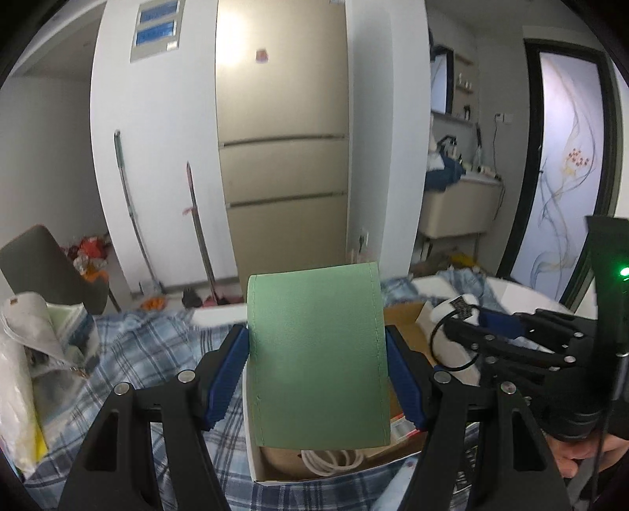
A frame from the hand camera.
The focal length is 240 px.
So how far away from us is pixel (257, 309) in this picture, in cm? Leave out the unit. 12.3
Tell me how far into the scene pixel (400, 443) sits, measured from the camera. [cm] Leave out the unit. 14.5
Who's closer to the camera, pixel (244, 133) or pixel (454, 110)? pixel (244, 133)
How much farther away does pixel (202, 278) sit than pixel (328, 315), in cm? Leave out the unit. 148.2
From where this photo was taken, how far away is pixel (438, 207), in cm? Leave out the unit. 127.0
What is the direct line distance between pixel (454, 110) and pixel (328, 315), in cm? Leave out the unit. 209.8
